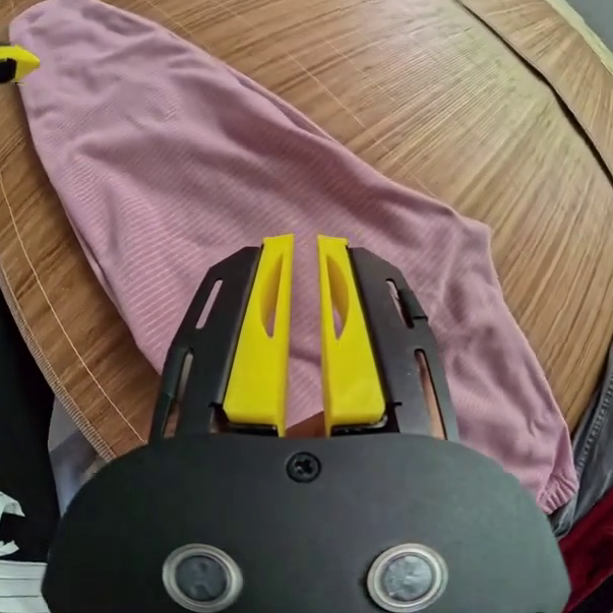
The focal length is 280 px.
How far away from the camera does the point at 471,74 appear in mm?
324

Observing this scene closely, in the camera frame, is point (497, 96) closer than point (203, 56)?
No

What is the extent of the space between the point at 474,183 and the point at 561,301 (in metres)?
0.249

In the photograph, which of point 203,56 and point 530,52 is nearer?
point 203,56

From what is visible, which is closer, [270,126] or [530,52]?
[270,126]

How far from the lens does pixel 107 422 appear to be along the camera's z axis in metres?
0.260

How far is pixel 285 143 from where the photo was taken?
25.2cm

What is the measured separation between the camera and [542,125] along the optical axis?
346mm

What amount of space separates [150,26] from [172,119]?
203mm

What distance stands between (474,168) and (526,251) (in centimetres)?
14.6

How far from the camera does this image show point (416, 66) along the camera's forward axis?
1.012 ft

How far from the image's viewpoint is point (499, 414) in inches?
11.86

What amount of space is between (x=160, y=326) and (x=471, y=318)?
0.312 meters

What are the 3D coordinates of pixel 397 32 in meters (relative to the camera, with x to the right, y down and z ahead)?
(0.153, -0.439, 0.304)

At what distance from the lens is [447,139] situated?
314mm

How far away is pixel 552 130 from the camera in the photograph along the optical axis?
350 mm

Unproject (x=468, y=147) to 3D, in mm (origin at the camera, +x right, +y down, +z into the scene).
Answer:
(232, -215, 319)

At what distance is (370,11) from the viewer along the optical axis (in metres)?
0.298

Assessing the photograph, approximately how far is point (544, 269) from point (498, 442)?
260mm

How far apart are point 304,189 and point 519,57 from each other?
0.623 meters

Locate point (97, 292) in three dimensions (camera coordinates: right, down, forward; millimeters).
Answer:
(-222, -6, 256)
